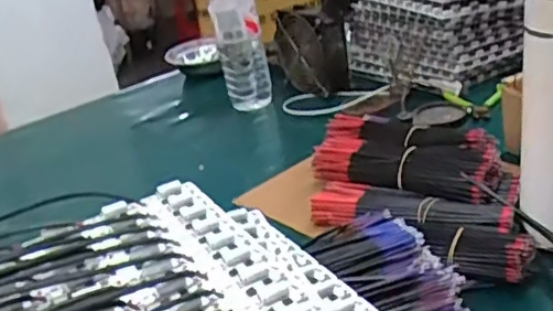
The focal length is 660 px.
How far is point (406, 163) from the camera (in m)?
0.672
